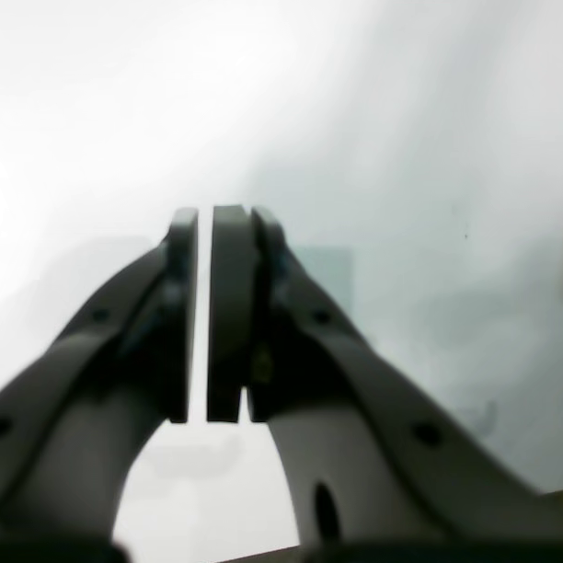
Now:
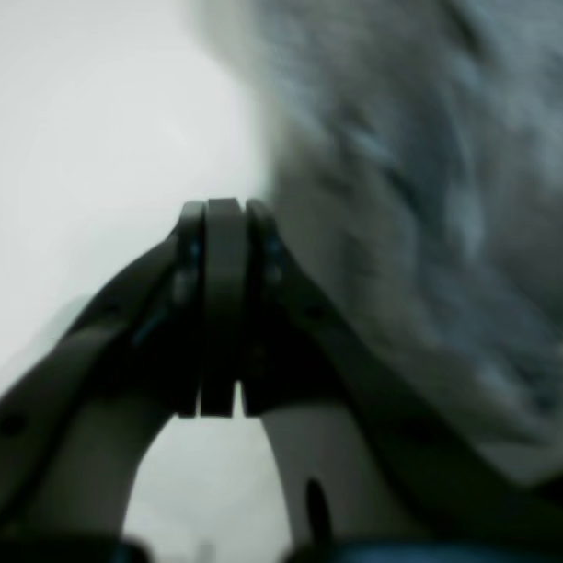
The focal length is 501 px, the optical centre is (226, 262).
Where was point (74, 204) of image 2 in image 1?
[312, 97]
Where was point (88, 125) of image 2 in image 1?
[345, 11]
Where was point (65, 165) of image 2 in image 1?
[313, 51]
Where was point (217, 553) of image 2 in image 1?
hidden
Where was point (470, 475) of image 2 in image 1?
on the gripper
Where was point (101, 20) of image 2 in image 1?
out of view
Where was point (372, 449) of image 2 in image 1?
on the gripper
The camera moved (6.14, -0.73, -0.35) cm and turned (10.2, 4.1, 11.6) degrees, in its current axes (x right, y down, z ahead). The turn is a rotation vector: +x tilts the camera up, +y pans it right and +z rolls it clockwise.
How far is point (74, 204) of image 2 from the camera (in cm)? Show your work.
In image 1: (312, 97)
Lens distortion: small
With the camera's turn undone = (312, 97) rotated by (-10.2, -4.1, -11.6) degrees = (248, 182)
Disparity in x = 248 − 74 = 174 px
Pixels from centre = 248 − 226 = 22 px
Depth = (focal length × move right − pixels from centre × move ahead) / disparity = (501 × 6.14 − 22 × (-0.35)) / 174 = (3076.14 − (-7.7)) / 174 = 3083.84 / 174 = 17.7 cm
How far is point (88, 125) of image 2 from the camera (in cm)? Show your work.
In image 1: (345, 11)
Lens distortion: small
With the camera's turn undone = (345, 11) rotated by (-10.2, -4.1, -11.6) degrees = (261, 103)
Disparity in x = 261 − 88 = 173 px
Pixels from centre = 261 − 226 = 35 px
Depth = (focal length × move right − pixels from centre × move ahead) / disparity = (501 × 6.14 − 35 × (-0.35)) / 173 = (3076.14 − (-12.25)) / 173 = 3088.39 / 173 = 17.9 cm
